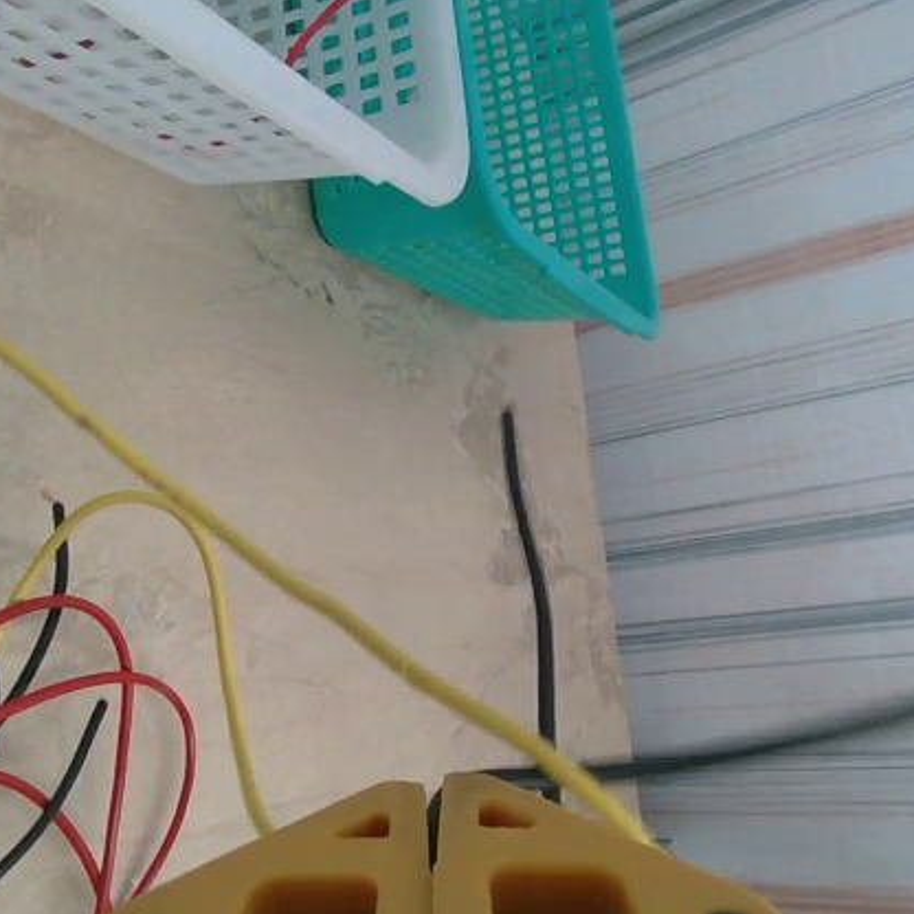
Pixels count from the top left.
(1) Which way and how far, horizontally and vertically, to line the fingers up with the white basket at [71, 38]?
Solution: left by 92 millimeters, then up by 84 millimeters
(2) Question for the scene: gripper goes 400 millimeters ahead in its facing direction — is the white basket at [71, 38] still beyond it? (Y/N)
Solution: N
